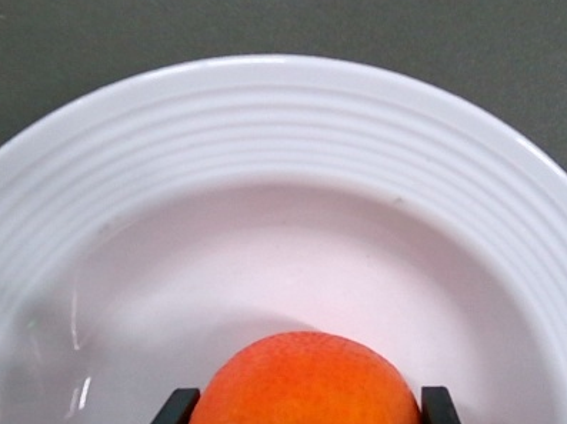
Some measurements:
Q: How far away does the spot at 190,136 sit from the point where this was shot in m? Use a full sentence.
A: The spot at 190,136 appears at a camera distance of 0.141 m.
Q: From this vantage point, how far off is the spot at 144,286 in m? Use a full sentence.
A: The spot at 144,286 has a depth from the camera of 0.160 m.
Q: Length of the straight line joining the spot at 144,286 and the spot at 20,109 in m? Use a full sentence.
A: In the real scene, the spot at 144,286 and the spot at 20,109 are separated by 0.067 m, point to point.
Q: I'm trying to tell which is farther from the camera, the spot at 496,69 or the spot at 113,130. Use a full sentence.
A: Of the spot at 496,69 and the spot at 113,130, the more remote from the camera is the spot at 496,69.
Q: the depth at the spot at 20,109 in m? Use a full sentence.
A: Relative to the camera, the spot at 20,109 sits at a depth of 0.176 m.
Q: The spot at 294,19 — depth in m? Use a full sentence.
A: The depth of the spot at 294,19 is 0.168 m.
